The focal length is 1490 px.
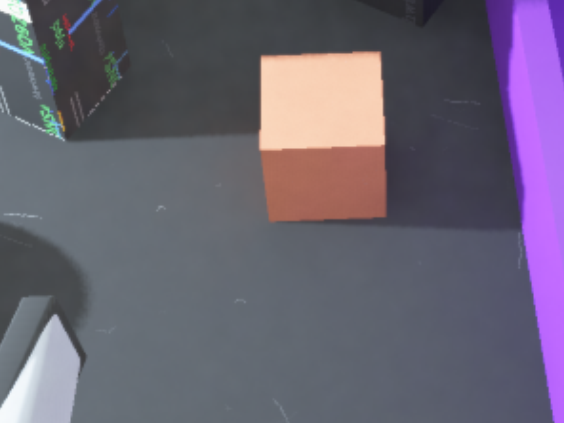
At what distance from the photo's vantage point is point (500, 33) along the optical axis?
0.641m

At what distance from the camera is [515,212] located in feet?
2.024

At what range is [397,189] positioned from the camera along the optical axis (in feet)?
2.060

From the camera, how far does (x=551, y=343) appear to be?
552 mm
